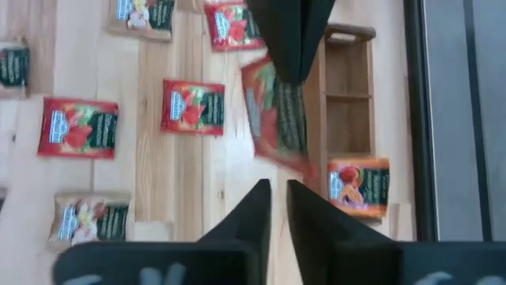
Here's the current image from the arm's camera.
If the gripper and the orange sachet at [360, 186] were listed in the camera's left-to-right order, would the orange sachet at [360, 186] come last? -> yes
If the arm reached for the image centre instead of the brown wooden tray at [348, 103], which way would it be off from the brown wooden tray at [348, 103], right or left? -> left
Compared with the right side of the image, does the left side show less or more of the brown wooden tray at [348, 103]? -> less
